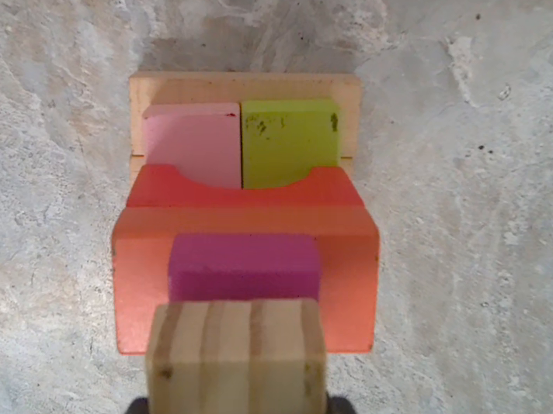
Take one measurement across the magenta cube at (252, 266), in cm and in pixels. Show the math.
Physical span ≈ 3.1 cm
Edges: (169, 268), (321, 266)
Span in pixels = √((321 − 169)² + (268 − 266)²) = 152 px
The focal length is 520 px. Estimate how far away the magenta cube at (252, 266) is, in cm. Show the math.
Depth = focal length × physical span ÷ span in pixels = 520 × 3.1 ÷ 152 = 10.6 cm
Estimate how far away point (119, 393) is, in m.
0.211
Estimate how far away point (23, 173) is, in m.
0.189
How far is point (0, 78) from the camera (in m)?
0.181
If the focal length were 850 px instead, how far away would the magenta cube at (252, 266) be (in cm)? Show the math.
Depth = focal length × physical span ÷ span in pixels = 850 × 3.1 ÷ 152 = 17.3 cm
